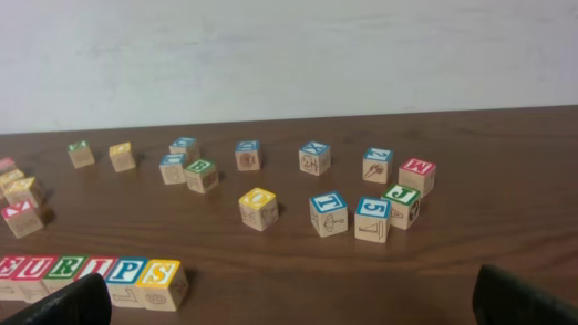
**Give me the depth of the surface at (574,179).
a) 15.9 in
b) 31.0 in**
a

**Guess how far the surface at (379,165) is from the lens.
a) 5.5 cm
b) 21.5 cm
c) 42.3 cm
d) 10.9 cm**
c

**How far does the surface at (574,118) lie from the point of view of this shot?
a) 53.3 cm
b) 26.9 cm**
a

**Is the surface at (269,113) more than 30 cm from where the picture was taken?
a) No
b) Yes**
b

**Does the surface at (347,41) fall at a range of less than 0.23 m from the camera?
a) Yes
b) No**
b

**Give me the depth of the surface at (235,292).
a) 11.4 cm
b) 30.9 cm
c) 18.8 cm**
b

